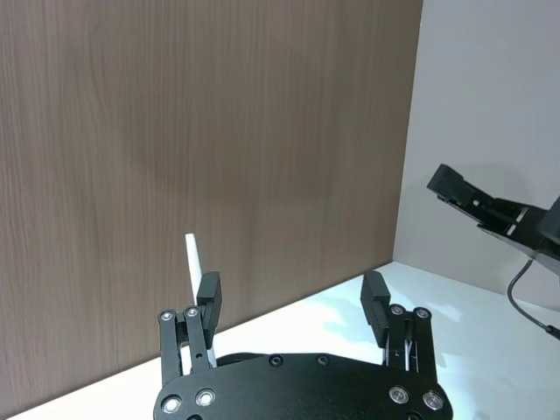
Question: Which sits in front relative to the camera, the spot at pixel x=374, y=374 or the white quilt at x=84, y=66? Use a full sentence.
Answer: I don't see a white quilt.

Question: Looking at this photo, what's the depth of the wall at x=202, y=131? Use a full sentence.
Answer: From the lens, the wall at x=202, y=131 is about 41.0 cm away.

